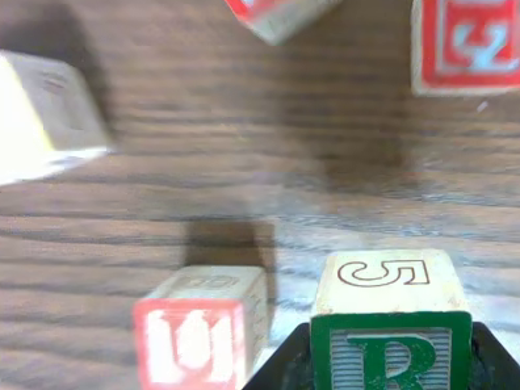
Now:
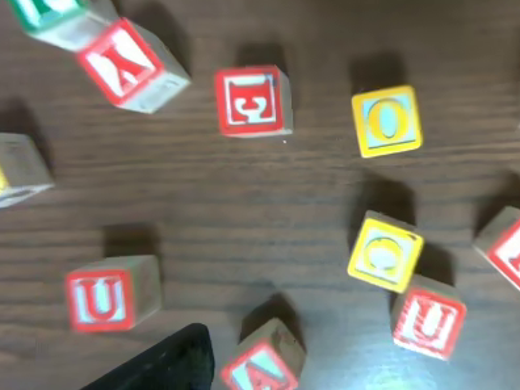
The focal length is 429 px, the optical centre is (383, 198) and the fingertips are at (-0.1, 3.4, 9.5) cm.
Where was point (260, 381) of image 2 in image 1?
out of view
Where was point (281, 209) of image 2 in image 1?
[465, 211]
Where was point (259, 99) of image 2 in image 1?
[494, 28]
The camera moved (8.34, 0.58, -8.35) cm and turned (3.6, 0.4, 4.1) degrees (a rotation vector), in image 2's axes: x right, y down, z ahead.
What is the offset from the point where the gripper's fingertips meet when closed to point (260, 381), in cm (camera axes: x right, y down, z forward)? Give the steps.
In image 1: out of view, so can't triangulate
Estimated depth ≈ 21.2 cm
Right of the camera = (x - centre x) × depth / focal length = (260 - 383) × 21.2 / 429 = -6.1 cm
Down from the camera = (y - centre y) × depth / focal length = (381 - 198) × 21.2 / 429 = 9.0 cm
Offset = (right, down, depth) - fingertips = (-6.1, 9.0, 21.2) - (-0.1, 3.4, 9.5) = (-6.0, 5.6, 11.7) cm
Is that point where the fingertips would close? no
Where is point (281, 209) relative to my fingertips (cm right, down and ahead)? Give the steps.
In image 1: (465, 211)
Lens distortion: small
With the camera's turn undone = (465, 211) rotated by (-3.6, -0.4, -4.1) degrees = (464, 232)
Disparity in x = 464 - 281 = 183 px
Pixels from centre = 464 - 383 = 81 px
Depth = (focal length × move right - pixels from centre × move ahead) / disparity = (429 × 8.34 - 81 × (-8.35)) / 183 = (3577.86 - (-676.35)) / 183 = 4254.21 / 183 = 23.2 cm
Right of the camera = (x - centre x) × depth / focal length = (281 - 383) × 23.2 / 429 = -5.5 cm
Down from the camera = (y - centre y) × depth / focal length = (209 - 198) × 23.2 / 429 = 0.6 cm
Offset = (right, down, depth) - fingertips = (-5.5, 0.6, 23.2) - (-0.1, 3.4, 9.5) = (-5.4, -2.8, 13.7) cm
Is that point where the fingertips would close? no
